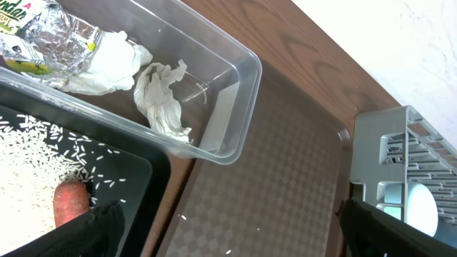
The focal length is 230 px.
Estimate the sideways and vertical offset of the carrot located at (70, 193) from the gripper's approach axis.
Left: 143mm / down: 71mm
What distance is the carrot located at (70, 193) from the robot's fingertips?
Approximately 182mm
